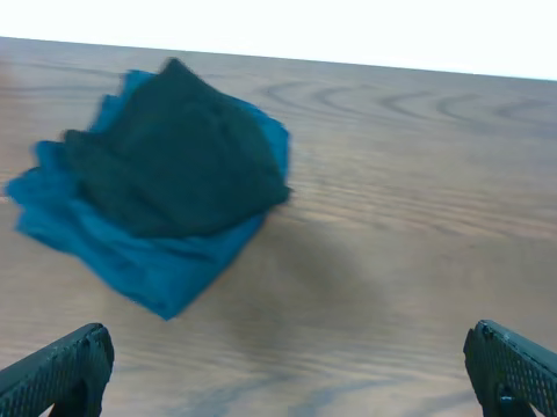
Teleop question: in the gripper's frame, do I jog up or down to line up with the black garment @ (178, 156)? down
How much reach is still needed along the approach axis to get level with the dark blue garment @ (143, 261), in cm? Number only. 24.1
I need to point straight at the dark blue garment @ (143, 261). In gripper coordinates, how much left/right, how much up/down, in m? 0.146 to the left / 0.138 down
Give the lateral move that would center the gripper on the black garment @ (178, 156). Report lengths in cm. 12.4 to the left
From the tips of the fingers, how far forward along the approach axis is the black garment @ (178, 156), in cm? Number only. 32.8
